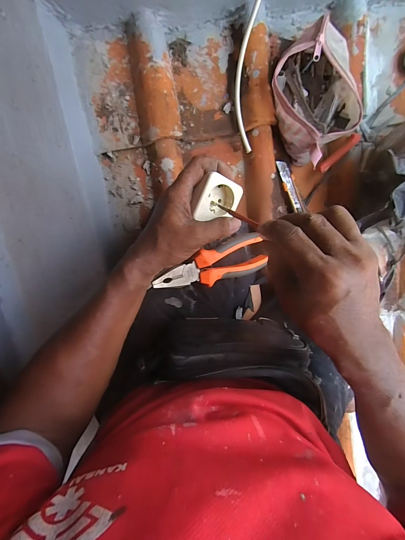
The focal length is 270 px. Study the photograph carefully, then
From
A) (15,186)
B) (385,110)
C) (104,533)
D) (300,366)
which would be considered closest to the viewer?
(104,533)

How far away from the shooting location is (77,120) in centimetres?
45.3

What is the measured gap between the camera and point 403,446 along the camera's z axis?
0.851 ft

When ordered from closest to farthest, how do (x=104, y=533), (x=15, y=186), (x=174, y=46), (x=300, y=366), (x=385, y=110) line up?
(x=104, y=533), (x=300, y=366), (x=15, y=186), (x=174, y=46), (x=385, y=110)

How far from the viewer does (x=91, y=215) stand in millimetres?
462

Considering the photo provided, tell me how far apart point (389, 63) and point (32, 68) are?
2.073 ft

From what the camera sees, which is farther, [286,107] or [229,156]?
[229,156]

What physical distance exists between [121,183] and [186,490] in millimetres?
480

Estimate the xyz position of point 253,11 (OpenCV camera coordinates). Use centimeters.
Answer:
(8.4, -41.7, 41.6)

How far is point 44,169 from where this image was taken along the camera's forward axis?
42.7 centimetres

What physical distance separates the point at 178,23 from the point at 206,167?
342mm

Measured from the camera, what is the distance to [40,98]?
1.334 feet

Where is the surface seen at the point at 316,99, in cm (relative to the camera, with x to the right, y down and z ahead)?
(21.1, -31.7, 47.5)

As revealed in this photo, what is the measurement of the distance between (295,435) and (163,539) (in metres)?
0.160

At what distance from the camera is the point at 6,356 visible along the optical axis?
16.17 inches

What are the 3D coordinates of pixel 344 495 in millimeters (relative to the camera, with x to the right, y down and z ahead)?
(115, 180, 213)

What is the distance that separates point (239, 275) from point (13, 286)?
0.355m

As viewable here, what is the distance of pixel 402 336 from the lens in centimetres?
67.1

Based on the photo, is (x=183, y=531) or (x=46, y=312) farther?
(x=46, y=312)

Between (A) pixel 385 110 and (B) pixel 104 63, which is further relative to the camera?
(A) pixel 385 110

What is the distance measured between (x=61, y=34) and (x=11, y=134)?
0.631 ft

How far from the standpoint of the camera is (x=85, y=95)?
1.548 ft

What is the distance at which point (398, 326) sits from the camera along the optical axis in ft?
2.205
